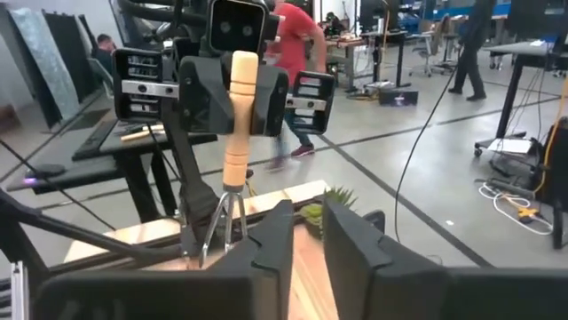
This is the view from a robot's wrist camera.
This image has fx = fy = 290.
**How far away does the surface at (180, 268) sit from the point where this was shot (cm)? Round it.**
Looks like 68 cm.

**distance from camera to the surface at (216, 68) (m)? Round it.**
Roughly 0.22 m.

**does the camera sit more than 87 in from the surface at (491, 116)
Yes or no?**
yes

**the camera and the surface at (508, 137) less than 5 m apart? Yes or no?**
yes

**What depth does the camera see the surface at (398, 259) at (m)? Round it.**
Roughly 0.06 m.

